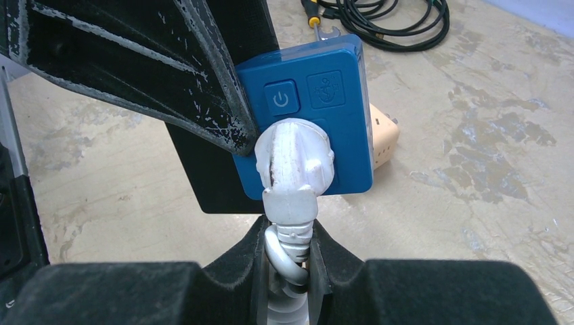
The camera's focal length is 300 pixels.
1. Suppose the camera faces due south. Is the power button at pixel (281, 98) on the east or west side of the plug at pixel (385, 128)?
east
2. Spin the picture a full turn in its own plane. Which side of the plug at pixel (385, 128) is the power button at pixel (281, 98) on then, left or right?
left
